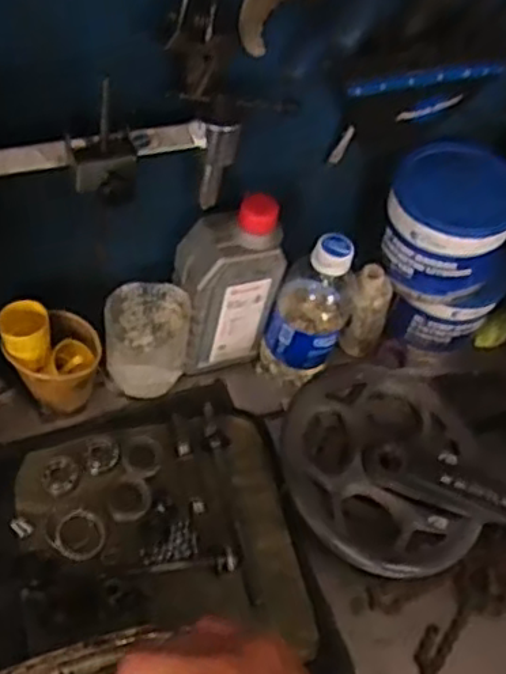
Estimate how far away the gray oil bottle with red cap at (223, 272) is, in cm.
67.9
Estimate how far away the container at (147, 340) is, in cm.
69.2
